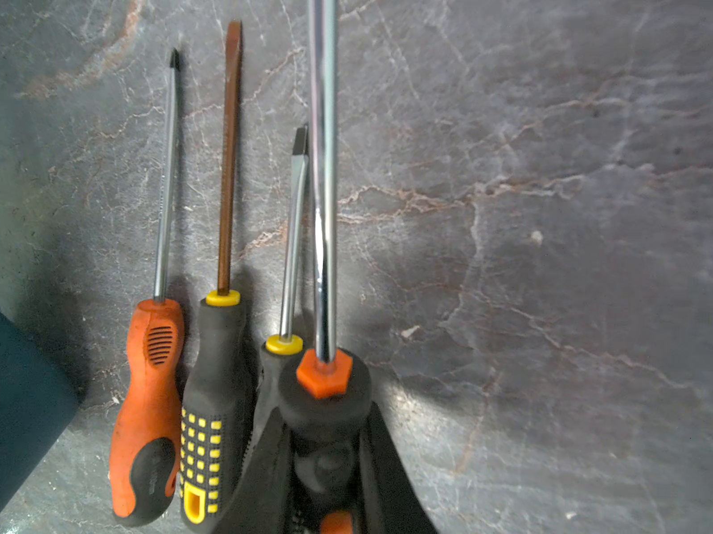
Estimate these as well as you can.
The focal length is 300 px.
The z-distance from the camera to the surface at 503,461 is 10.9 centimeters.
The z-distance from the camera to the surface at 295,221 is 10.9 centimeters.
The z-distance from the camera to the surface at 244,130 is 11.1 centimeters.
The z-distance from the camera to the surface at 385,85 is 9.7 centimeters.
The z-distance from the camera to the surface at 173,181 is 11.9 centimeters.
